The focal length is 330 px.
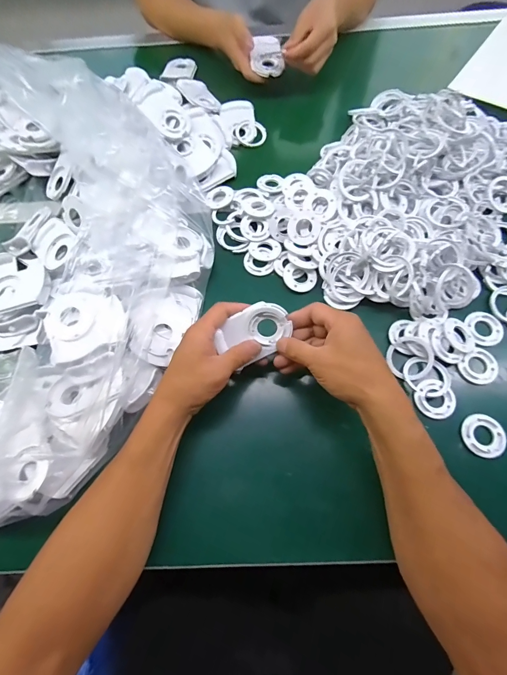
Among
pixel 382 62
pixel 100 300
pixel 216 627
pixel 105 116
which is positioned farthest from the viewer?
pixel 382 62

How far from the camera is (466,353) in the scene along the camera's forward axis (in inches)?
15.10

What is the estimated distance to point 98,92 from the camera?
419mm

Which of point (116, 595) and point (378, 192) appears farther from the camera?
point (378, 192)

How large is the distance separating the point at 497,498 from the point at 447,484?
0.113 metres

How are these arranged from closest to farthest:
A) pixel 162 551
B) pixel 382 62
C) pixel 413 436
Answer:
pixel 413 436
pixel 162 551
pixel 382 62

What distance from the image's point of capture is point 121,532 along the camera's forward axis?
0.954ft

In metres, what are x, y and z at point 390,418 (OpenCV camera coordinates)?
(0.118, 0.070, 0.283)

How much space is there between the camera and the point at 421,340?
0.385 meters

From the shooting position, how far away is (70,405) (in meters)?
0.361

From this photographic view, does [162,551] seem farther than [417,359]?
No

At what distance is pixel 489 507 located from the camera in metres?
0.327

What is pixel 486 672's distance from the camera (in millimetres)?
232

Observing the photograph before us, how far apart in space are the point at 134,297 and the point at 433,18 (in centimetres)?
80.3

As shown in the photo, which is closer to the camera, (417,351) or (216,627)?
(417,351)

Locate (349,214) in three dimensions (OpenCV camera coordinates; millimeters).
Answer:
(128, -165, 438)

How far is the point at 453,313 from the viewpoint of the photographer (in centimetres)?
41.4

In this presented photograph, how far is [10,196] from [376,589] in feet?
2.561

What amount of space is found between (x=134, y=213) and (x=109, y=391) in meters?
0.217

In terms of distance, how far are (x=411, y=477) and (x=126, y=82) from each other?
0.672 meters

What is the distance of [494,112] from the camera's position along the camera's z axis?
538mm

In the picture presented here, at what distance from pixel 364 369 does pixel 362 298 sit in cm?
14.3

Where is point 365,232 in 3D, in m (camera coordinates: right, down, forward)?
(0.140, -0.131, 0.407)
